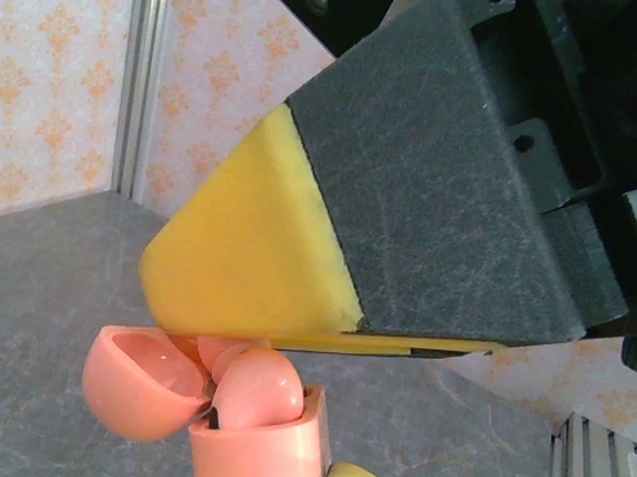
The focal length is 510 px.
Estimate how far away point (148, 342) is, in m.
0.091
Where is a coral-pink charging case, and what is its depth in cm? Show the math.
Location: (143, 386)
Edge pixels: (95, 342), (184, 426)
Span in pixels = sqrt((184 - 95)**2 + (426 - 342)**2) = 122 px
Real span ~ 2.0 cm
Distance from the camera = focal length * real span / span in pixels = 510 * 2.0 / 122 = 8.4 cm
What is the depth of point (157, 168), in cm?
81.6
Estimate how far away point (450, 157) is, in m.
0.074
